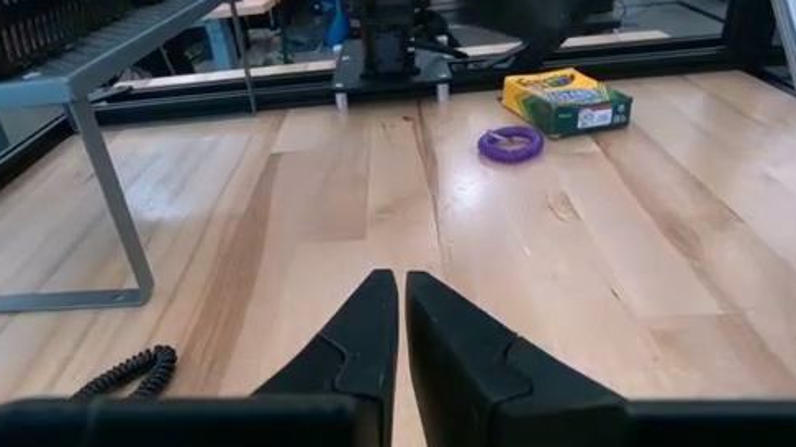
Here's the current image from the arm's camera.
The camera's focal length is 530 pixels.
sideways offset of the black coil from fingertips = Left 10.9cm.
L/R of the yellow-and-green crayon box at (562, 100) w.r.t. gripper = Right.
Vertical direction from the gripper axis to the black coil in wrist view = Down.
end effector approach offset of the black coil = 12.2cm.
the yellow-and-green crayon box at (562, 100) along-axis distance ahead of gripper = 35.4cm.
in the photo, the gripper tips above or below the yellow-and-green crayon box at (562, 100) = Below.
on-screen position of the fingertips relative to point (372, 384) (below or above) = Above.
